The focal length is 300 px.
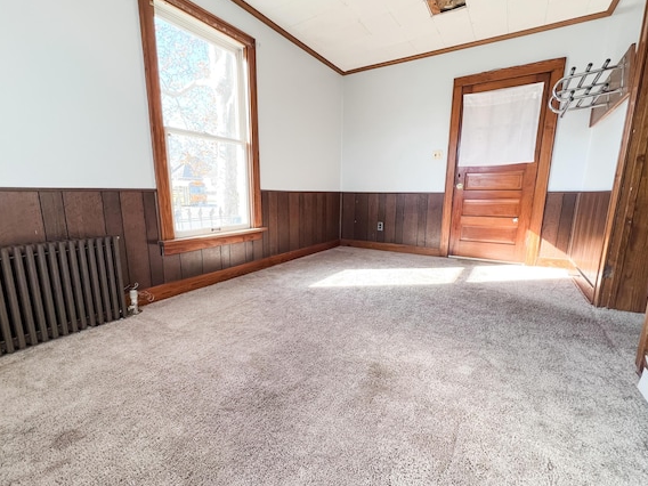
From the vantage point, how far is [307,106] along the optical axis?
12.8 feet

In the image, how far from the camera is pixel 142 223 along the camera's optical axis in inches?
88.2

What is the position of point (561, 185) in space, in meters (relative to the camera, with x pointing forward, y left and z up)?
(3.37, -2.64, 0.64)

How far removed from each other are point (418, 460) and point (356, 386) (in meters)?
0.41

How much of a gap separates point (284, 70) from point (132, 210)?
239cm

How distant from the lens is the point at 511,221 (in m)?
3.63

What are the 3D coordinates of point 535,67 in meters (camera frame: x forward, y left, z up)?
(3.37, -2.33, 1.92)

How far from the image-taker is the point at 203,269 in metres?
2.74

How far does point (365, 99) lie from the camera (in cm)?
443

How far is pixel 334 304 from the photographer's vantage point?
2.31 meters

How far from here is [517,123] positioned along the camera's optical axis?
352 centimetres

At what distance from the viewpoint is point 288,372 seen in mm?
1411

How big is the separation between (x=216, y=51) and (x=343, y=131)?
91.1 inches

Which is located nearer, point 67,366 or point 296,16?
point 67,366

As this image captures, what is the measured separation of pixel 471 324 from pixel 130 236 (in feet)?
8.21

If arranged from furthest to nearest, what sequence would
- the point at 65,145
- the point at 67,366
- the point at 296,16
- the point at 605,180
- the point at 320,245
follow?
the point at 320,245, the point at 296,16, the point at 605,180, the point at 65,145, the point at 67,366

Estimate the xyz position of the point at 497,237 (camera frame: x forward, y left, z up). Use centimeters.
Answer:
(373, -216, 6)

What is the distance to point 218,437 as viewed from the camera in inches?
40.2

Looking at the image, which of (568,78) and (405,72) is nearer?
(568,78)

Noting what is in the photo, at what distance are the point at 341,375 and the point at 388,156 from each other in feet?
11.8

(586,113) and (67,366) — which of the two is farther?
(586,113)

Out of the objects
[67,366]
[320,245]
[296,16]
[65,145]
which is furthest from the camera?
[320,245]

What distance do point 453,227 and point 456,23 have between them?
2.26m
